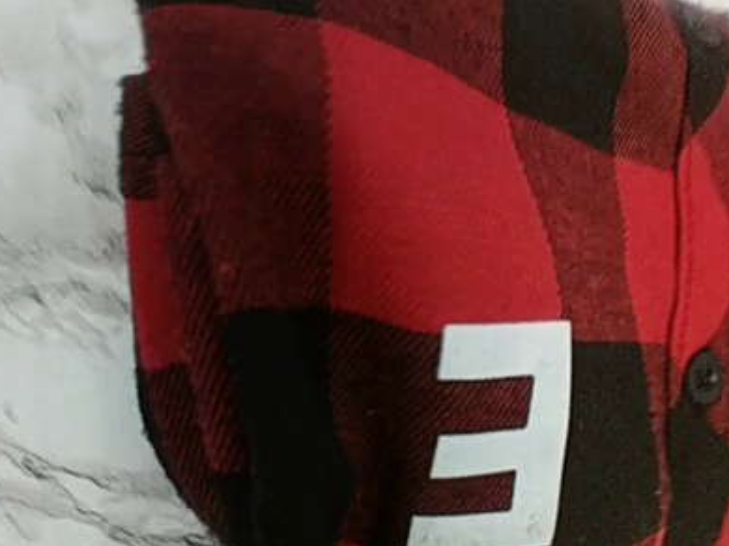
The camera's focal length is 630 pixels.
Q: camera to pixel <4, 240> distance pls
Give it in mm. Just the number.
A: 185
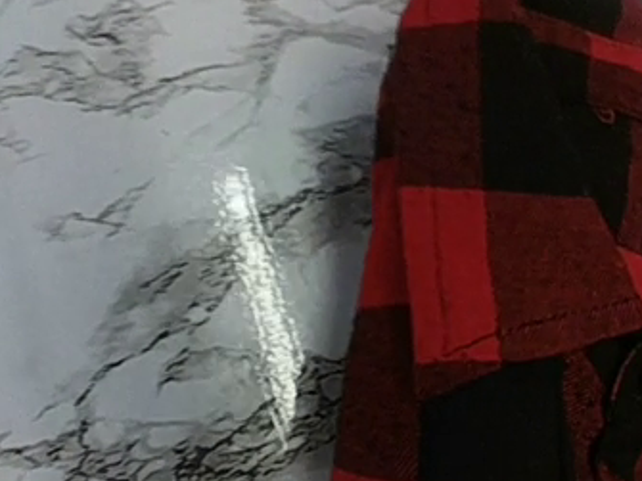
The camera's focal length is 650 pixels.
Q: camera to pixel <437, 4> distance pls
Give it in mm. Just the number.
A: 149
